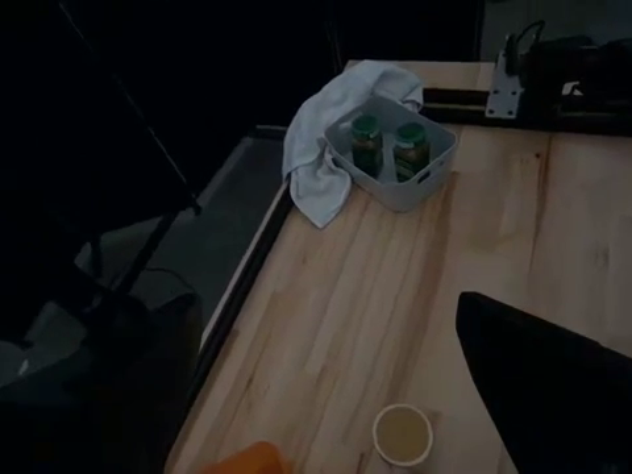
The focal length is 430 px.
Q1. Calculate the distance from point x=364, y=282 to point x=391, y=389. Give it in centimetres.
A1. 16.4 centimeters

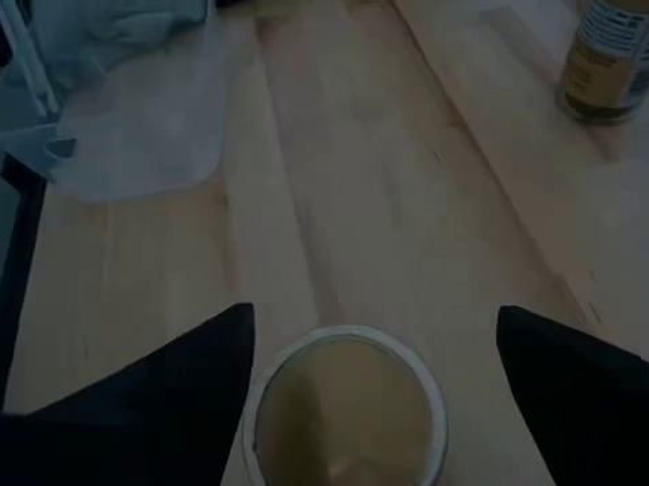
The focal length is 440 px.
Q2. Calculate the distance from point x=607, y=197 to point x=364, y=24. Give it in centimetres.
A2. 26.8 centimeters

